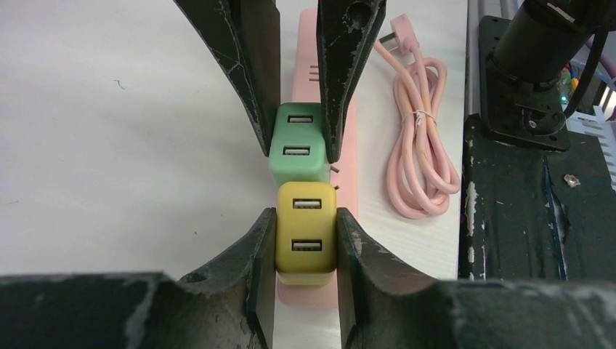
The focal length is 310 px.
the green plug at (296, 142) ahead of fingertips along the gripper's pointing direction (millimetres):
23
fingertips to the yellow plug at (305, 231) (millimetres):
21
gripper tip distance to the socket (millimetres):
64
